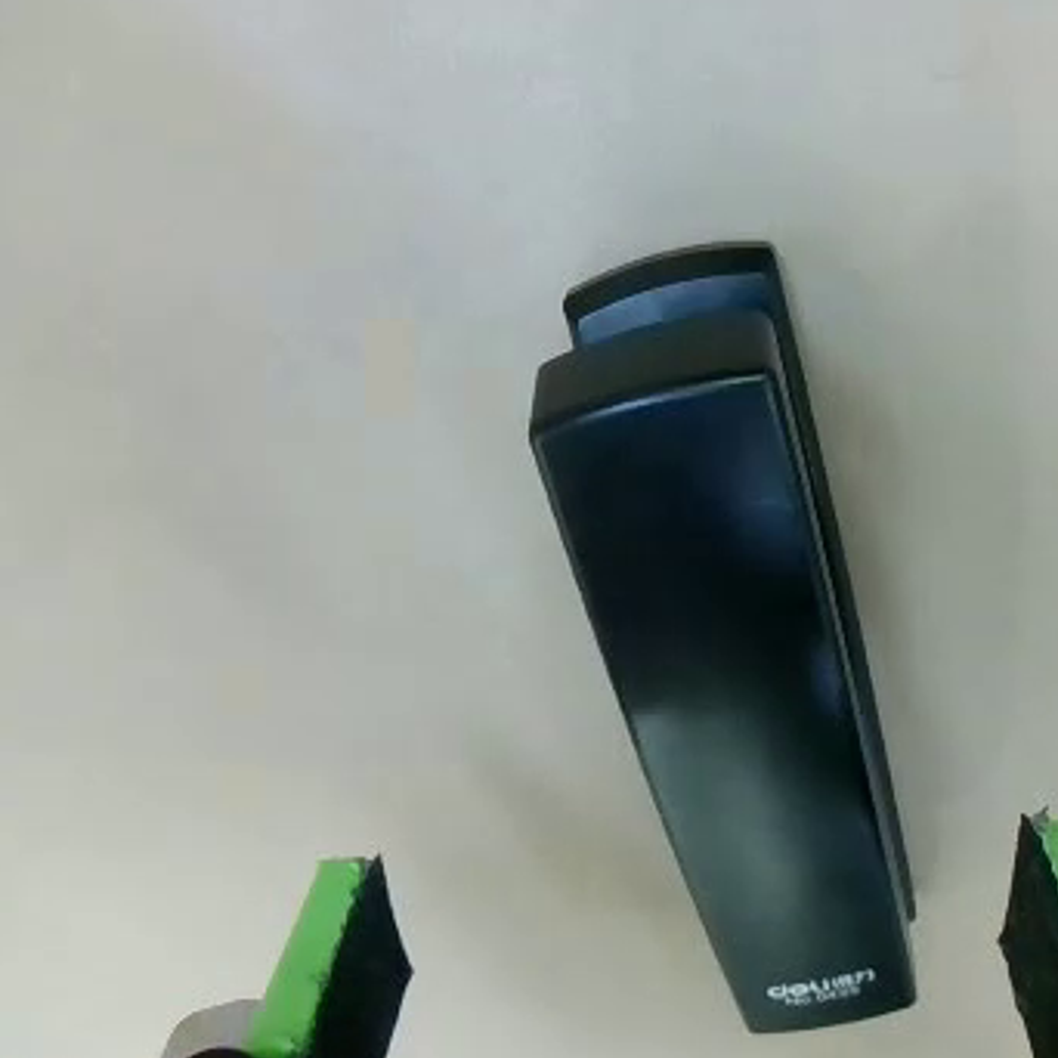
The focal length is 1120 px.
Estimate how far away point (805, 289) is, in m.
0.173
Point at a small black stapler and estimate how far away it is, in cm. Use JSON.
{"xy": [709, 672], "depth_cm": 12.9}
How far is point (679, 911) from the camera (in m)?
0.207
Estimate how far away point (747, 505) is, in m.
0.120
